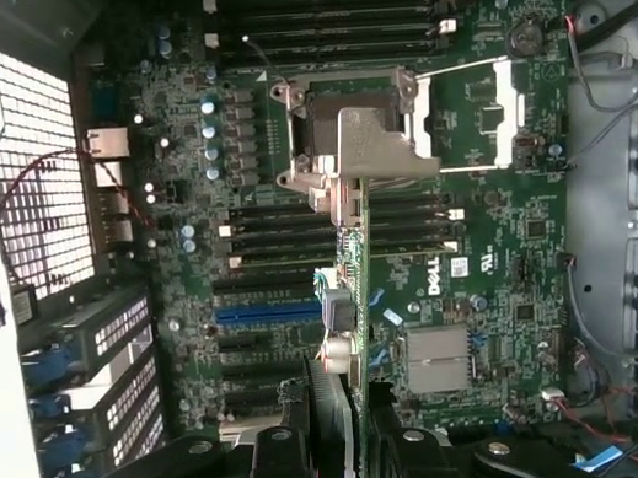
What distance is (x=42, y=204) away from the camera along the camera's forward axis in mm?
233

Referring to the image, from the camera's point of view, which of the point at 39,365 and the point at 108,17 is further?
the point at 108,17

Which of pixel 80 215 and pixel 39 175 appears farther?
pixel 80 215

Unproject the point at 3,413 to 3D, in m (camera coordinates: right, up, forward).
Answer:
(-0.121, -0.067, 0.178)

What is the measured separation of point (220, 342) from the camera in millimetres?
328

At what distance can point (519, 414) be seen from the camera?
13.32 inches

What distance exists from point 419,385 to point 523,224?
0.431 feet

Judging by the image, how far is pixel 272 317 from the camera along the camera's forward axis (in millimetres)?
326

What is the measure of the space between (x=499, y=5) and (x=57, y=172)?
0.930 ft

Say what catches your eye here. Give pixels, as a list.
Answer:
- processor socket (343, 113)
- gpu (343, 283)

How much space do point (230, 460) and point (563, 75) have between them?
324 mm

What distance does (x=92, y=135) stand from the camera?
11.16 inches

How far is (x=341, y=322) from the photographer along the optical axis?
0.481 ft

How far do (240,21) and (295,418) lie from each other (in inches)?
10.41

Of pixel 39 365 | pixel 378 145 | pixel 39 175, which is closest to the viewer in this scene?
pixel 378 145

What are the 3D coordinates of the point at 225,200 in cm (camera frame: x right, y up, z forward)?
(-6.2, 2.5, 32.0)

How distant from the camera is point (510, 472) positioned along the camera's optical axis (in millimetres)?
92

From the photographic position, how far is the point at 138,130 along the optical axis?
1.025 ft
